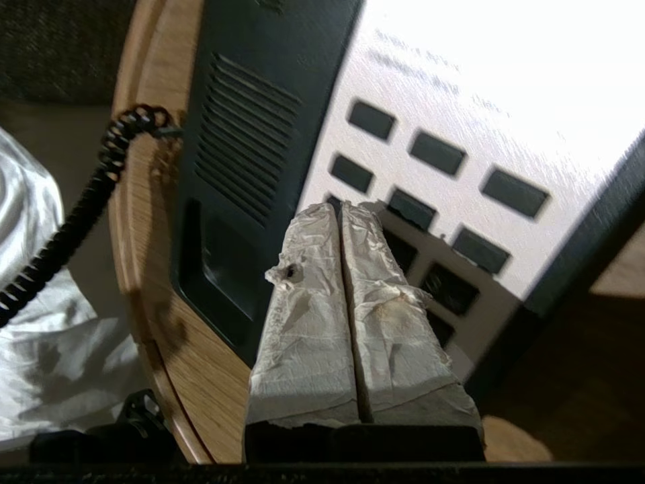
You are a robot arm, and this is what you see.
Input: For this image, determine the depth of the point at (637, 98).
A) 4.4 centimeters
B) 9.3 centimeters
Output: B)
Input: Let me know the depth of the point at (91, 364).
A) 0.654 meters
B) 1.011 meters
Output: A)
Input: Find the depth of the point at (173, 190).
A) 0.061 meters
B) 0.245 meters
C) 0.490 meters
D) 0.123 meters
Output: B)
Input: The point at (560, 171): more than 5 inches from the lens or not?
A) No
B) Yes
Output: A)
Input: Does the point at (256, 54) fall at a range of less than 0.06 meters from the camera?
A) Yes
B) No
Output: B)
